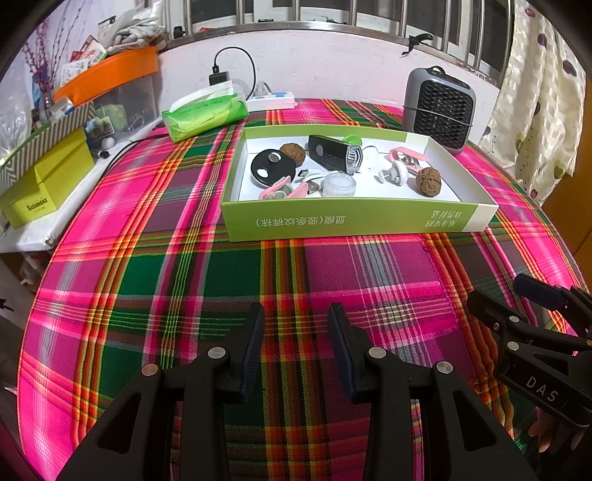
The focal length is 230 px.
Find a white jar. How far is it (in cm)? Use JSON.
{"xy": [339, 185], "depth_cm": 17.4}
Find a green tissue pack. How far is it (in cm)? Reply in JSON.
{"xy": [205, 115], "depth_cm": 29.6}
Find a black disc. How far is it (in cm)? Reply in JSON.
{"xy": [272, 167], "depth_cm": 19.4}
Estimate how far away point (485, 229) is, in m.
0.178
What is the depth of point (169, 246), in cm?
16.0
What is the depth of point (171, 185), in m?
0.216
